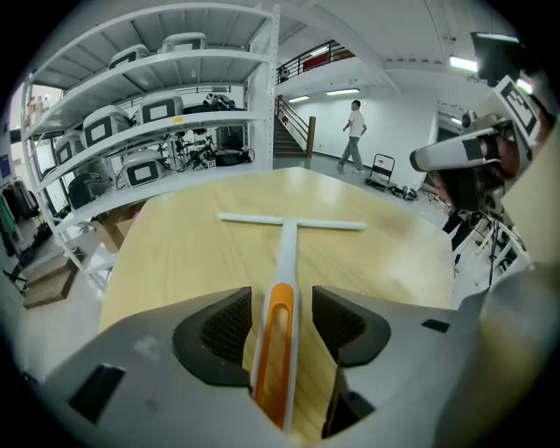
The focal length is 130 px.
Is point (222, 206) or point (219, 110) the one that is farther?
point (219, 110)

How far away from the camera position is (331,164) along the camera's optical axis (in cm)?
374.2

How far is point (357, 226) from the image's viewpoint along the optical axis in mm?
201

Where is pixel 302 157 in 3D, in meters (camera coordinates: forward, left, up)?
(3.892, -0.635, 2.084)

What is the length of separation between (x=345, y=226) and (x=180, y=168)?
133.1 centimetres

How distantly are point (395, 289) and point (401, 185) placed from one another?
4274mm

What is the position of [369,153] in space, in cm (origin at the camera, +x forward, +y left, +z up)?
(329.6, -264.0, 213.1)

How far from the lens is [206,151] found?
929mm

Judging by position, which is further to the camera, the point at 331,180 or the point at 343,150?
the point at 343,150

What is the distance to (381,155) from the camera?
8.694ft

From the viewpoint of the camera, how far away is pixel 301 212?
254 mm

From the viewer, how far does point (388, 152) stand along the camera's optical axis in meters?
2.838

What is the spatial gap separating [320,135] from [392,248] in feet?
18.625

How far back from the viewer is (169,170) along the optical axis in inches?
36.16

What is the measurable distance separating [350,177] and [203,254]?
11.706ft

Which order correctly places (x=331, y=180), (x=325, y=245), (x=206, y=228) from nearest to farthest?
1. (x=325, y=245)
2. (x=206, y=228)
3. (x=331, y=180)

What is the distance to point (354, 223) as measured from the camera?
0.202 m

